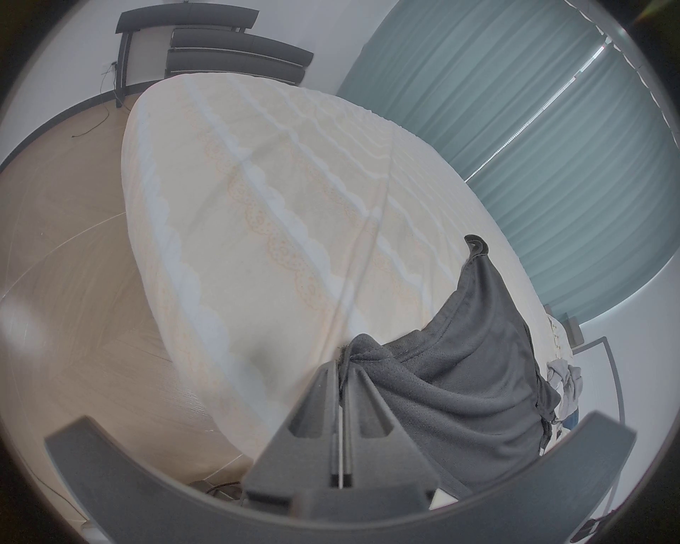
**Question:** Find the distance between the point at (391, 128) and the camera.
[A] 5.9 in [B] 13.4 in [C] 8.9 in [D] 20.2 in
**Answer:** [D] 20.2 in

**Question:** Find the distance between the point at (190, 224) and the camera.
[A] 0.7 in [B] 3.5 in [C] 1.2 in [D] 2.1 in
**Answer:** [B] 3.5 in

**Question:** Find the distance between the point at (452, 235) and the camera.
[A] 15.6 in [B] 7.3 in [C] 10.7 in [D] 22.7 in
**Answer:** [C] 10.7 in

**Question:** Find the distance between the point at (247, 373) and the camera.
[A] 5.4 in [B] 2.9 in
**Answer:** [B] 2.9 in

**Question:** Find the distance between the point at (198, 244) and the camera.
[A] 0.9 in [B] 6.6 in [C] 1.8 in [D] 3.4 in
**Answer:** [D] 3.4 in

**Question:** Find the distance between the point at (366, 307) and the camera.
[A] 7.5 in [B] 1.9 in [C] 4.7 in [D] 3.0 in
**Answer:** [C] 4.7 in

